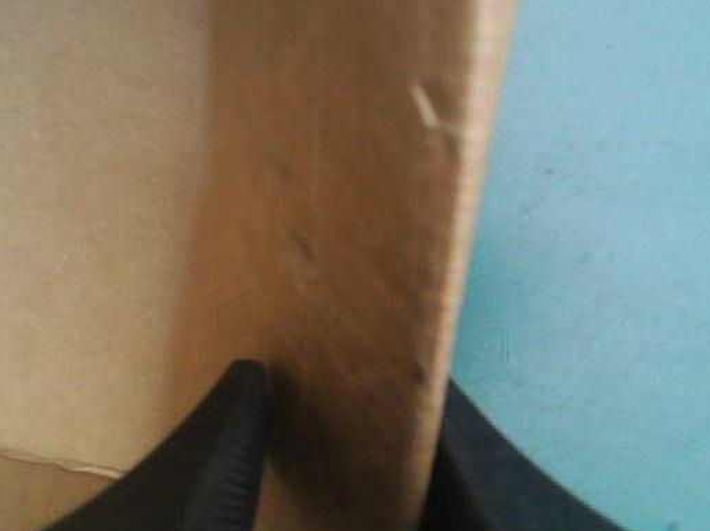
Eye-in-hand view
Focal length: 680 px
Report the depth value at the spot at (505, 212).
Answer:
About 21.7 centimeters.
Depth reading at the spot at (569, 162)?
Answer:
About 21.4 centimeters.
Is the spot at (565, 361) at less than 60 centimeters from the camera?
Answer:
Yes.
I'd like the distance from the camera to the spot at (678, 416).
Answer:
About 22.5 centimeters.
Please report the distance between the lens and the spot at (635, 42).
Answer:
About 20.7 centimeters.
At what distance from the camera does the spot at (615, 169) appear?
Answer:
About 21.3 centimeters.
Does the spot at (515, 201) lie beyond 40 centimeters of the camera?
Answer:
No.
